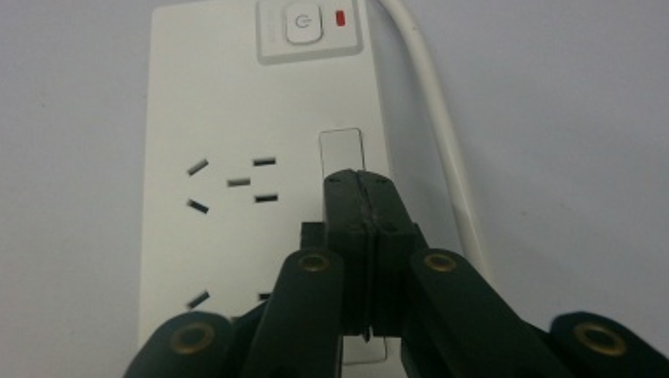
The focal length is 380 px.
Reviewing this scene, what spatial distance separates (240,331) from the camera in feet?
0.21

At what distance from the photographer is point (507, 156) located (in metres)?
0.15

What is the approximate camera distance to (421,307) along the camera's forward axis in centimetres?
6.6

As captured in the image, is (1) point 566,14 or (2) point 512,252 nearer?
(2) point 512,252

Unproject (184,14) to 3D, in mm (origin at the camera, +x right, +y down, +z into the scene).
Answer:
(-59, -69, 146)

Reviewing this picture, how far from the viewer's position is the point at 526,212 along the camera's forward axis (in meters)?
0.14

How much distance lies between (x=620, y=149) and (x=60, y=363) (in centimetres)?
22.7

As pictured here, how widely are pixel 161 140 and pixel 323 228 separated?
7.9 centimetres

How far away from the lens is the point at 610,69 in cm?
15.6

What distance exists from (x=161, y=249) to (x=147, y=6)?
0.13 meters

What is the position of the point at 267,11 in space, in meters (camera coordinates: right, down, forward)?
(-0.026, -0.067, 0.141)

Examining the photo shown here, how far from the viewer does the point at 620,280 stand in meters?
0.14

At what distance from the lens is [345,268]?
0.08 meters

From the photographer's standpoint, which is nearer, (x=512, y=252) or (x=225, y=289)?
(x=225, y=289)

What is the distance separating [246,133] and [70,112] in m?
0.10

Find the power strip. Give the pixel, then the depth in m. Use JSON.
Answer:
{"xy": [240, 112], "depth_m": 0.134}

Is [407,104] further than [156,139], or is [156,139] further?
[407,104]

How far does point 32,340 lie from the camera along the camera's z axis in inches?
5.60
